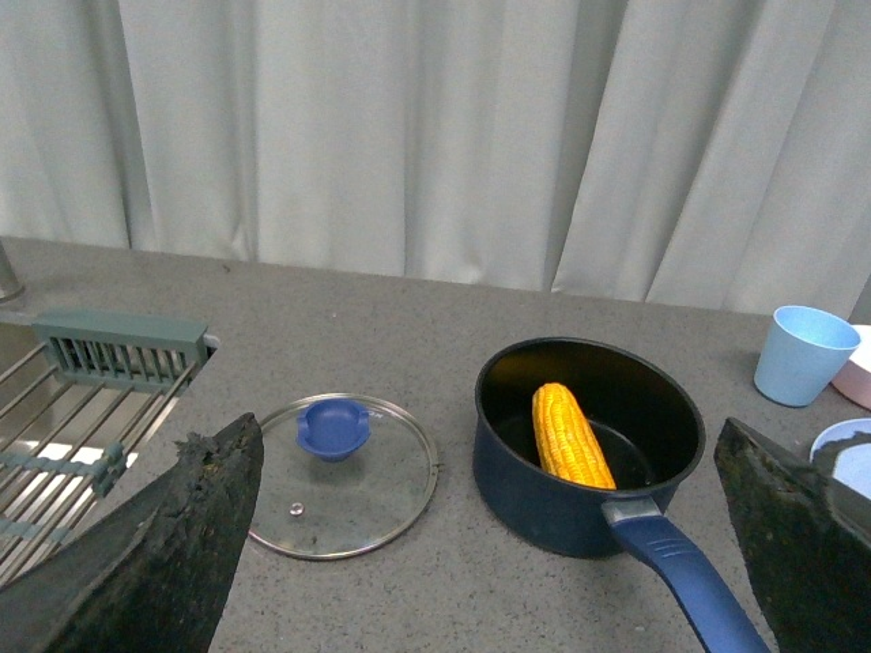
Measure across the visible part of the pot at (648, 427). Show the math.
Actual span ≈ 14.3 cm
Edge pixels: (596, 557), (690, 401)
Span in the image = √((690 - 596)² + (557 - 401)²) = 182 px
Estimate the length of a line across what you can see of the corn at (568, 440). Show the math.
Actual span ≈ 4.5 cm
Edge pixels: (540, 453), (591, 431)
Span in the image = √((591 - 540)² + (453 - 431)²) = 56 px
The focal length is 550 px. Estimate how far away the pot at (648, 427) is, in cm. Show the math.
Depth = focal length × actual span / span in the image = 550 × 14.3 / 182 = 43.2 cm
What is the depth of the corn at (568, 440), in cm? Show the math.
Depth = focal length × actual span / span in the image = 550 × 4.5 / 56 = 44.2 cm
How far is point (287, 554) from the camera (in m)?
0.38
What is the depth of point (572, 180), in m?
0.65
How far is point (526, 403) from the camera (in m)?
0.51
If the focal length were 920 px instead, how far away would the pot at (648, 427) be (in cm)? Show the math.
Depth = focal length × actual span / span in the image = 920 × 14.3 / 182 = 72.3 cm
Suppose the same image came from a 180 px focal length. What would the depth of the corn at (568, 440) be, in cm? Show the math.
Depth = focal length × actual span / span in the image = 180 × 4.5 / 56 = 14.5 cm
